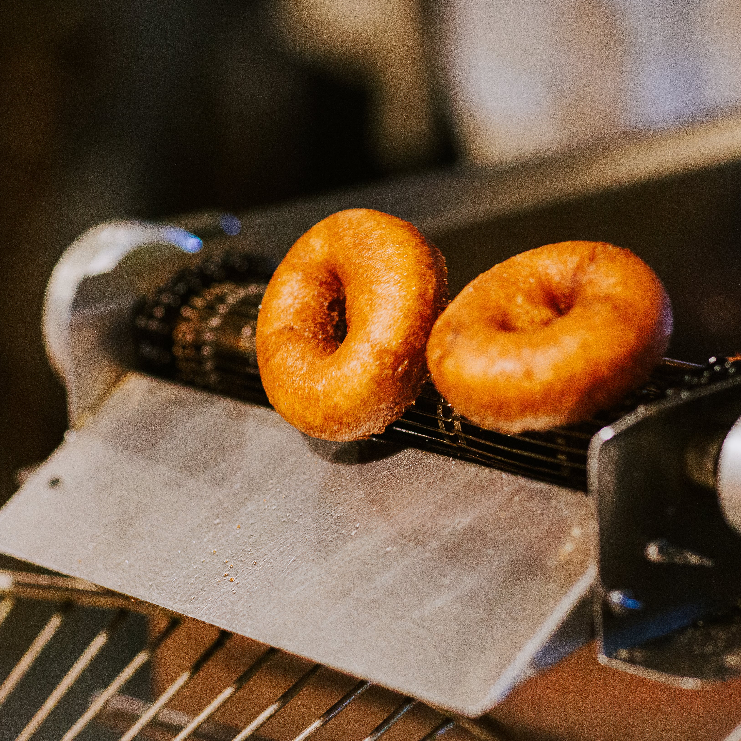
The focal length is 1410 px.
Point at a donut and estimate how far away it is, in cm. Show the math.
Location: (549, 337)
Edge pixels: (433, 381), (665, 292)
Size in the image = sqrt((665 - 433)^2 + (381 - 292)^2) = 248 px
Physical size ≈ 7.8 cm
Depth = focal length * physical size / size in the image = 1410 * 7.8 / 248 = 44.3 cm
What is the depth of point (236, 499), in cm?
52.6
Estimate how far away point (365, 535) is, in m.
0.483
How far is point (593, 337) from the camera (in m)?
0.431
